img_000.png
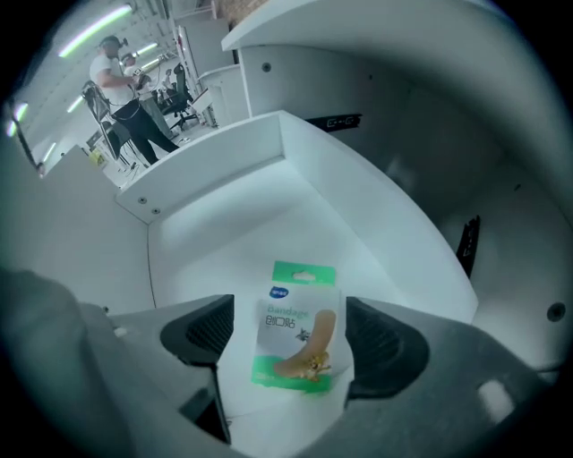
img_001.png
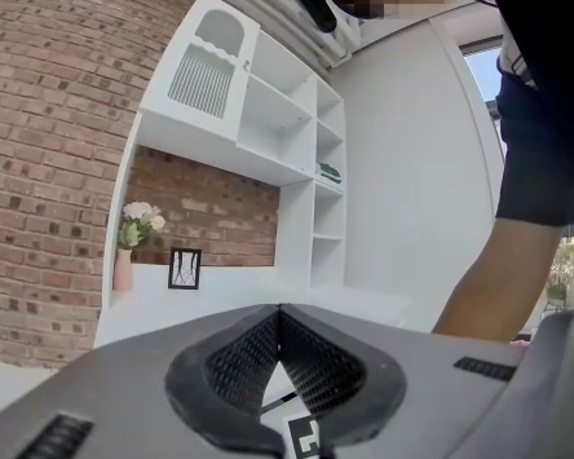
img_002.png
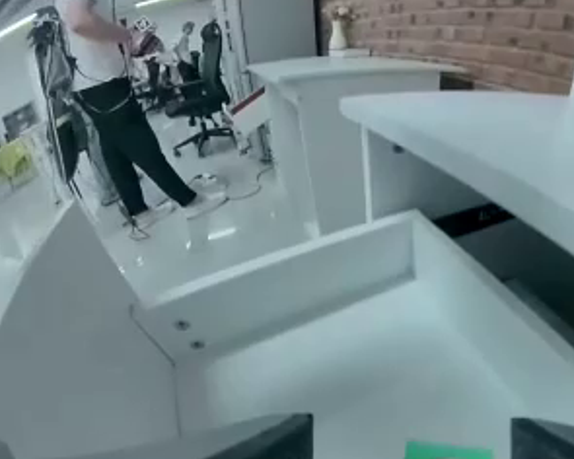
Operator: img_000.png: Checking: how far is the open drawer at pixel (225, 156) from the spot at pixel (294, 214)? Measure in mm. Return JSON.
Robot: {"value_mm": 126}
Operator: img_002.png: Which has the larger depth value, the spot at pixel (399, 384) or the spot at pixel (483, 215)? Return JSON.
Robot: {"value": "spot at pixel (483, 215)"}
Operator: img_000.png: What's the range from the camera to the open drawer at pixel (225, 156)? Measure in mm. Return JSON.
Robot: {"value_mm": 168}
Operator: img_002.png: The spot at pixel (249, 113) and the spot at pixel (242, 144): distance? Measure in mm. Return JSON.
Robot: {"value_mm": 1072}
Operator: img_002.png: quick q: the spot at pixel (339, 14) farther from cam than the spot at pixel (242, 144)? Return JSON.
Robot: {"value": false}
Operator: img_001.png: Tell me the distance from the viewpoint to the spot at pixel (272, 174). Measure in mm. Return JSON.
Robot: {"value_mm": 908}
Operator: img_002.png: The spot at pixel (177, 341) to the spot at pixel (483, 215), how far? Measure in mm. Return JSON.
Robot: {"value_mm": 353}
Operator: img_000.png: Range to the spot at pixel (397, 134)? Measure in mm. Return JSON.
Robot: {"value_mm": 249}
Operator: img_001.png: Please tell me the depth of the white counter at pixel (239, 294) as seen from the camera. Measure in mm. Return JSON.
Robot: {"value_mm": 819}
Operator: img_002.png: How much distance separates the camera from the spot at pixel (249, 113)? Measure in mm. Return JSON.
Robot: {"value_mm": 1506}
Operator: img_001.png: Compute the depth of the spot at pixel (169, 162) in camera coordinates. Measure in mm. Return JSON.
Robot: {"value_mm": 749}
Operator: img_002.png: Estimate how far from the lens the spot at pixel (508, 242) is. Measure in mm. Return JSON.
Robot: {"value_mm": 298}
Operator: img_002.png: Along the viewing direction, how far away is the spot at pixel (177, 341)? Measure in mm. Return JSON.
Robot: {"value_mm": 283}
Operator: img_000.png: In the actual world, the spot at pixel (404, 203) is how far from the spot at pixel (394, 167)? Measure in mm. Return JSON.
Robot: {"value_mm": 337}
